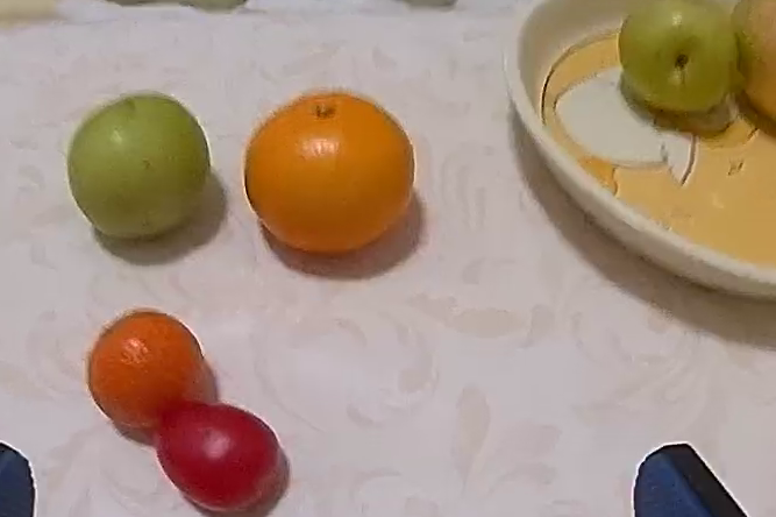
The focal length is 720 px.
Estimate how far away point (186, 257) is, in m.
0.257
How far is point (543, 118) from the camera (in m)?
0.287
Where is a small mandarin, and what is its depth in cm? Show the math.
Pixel: (144, 365)
Endpoints: (113, 320), (171, 410)
Size in the image = √((171 - 113)² + (410 - 320)²) = 107 px
Physical size ≈ 3.2 cm
Distance = focal length · physical size / size in the image = 720 · 3.2 / 107 = 21.5 cm
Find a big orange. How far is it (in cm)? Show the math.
Pixel: (328, 169)
Endpoints: (253, 213), (407, 136)
Size in the image = √((407 - 253)² + (213 - 136)²) = 172 px
Physical size ≈ 5.7 cm
Distance = focal length · physical size / size in the image = 720 · 5.7 / 172 = 23.9 cm
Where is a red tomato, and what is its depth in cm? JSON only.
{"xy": [218, 453], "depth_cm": 18.5}
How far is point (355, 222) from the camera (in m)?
0.230
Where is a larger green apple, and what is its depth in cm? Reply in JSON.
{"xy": [139, 163], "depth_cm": 23.4}
